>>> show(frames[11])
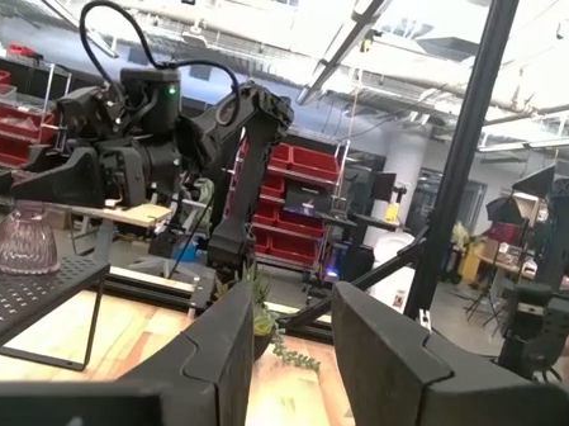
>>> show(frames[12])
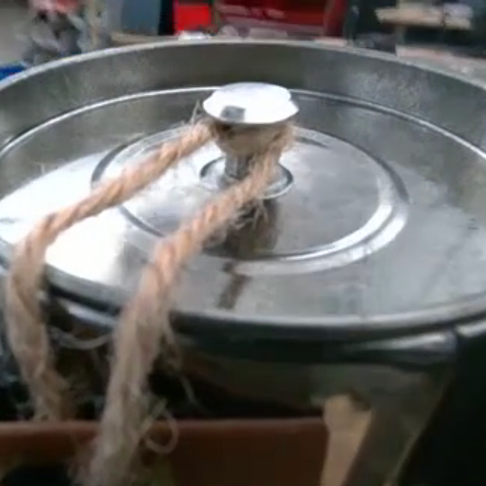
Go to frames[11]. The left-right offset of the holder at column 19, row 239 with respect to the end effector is 0.239 metres left.
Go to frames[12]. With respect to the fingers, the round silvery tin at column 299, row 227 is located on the right.
